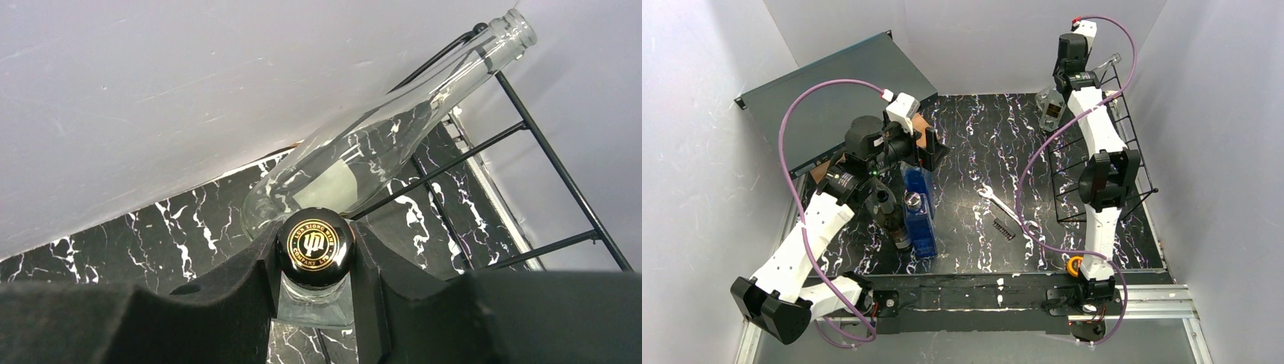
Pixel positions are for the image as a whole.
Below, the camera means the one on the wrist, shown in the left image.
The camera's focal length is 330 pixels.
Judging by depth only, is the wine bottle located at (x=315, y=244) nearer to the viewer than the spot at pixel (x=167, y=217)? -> Yes.
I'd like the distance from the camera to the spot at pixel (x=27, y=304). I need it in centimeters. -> Around 3.2 cm.
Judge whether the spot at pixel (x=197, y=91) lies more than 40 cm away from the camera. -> No.
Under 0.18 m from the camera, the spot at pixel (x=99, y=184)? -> No.
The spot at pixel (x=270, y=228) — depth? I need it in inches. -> That's 5.1 in.
